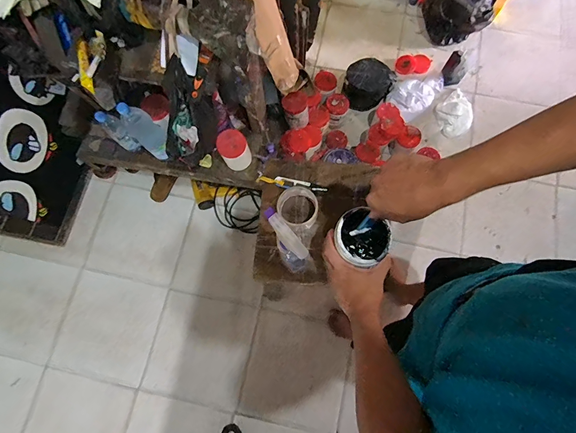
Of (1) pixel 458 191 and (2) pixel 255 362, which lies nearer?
(1) pixel 458 191

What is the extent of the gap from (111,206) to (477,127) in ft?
5.833

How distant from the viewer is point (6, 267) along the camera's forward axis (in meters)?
1.474

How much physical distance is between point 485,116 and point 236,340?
1608 millimetres

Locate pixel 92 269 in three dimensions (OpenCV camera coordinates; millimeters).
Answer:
(-834, 224, 1434)

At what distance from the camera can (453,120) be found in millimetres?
1496

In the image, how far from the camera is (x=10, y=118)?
4.235 feet

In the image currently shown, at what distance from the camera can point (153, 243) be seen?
1.509m

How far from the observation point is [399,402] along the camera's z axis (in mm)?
413

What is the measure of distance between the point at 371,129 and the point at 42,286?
1.585 m

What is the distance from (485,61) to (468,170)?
1.680m

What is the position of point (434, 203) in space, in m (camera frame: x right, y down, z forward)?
(0.175, -0.016, 0.385)

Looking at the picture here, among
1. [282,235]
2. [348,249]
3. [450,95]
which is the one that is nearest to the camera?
[282,235]

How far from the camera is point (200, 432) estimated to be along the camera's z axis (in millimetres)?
1317

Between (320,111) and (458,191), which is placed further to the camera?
(320,111)

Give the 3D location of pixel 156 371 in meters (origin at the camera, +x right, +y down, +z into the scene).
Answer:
(-0.538, 0.631, 1.377)

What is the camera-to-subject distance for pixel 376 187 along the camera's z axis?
1.420 feet

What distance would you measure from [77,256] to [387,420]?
1.551m

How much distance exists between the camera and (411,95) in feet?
4.946

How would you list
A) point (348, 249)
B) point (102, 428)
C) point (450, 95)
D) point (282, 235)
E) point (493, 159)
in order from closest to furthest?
point (493, 159), point (282, 235), point (348, 249), point (102, 428), point (450, 95)

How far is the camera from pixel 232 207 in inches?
59.85

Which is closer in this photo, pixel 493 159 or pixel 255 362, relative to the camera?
pixel 493 159

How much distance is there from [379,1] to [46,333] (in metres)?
2.274
